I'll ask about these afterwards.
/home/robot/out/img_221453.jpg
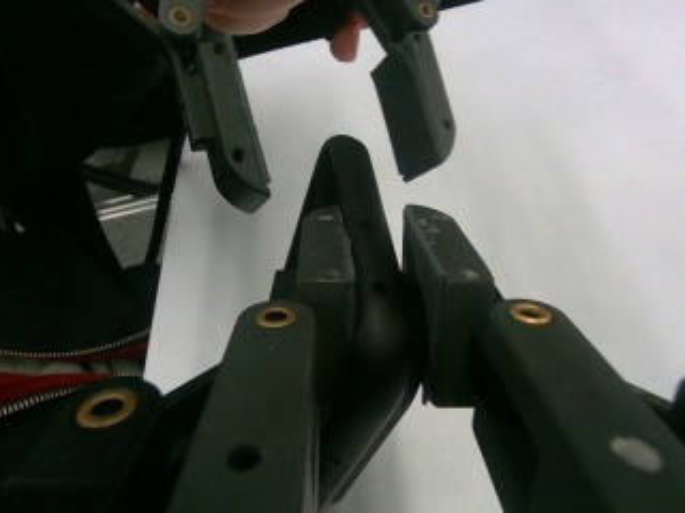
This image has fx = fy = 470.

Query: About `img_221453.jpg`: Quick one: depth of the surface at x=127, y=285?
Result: 37.1 centimeters
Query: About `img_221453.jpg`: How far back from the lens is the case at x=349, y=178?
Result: 12.2 centimeters
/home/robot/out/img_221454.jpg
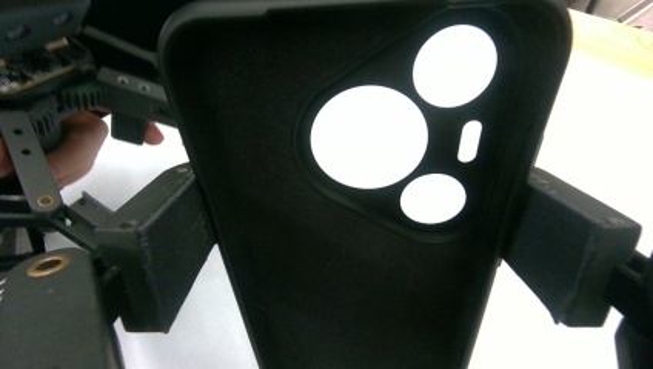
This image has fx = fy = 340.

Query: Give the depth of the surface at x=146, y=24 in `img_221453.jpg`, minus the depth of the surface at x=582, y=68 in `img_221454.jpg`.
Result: -18.5 centimeters
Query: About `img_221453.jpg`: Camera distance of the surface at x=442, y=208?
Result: 30.5 centimeters
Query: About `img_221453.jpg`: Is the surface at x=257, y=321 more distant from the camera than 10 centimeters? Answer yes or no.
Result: No
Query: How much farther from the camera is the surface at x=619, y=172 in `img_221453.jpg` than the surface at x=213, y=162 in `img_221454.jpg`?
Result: 21.7 centimeters
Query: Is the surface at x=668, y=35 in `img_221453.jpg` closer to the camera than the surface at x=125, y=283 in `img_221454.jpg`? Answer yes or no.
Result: No
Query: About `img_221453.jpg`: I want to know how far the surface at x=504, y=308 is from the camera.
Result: 7.4 centimeters
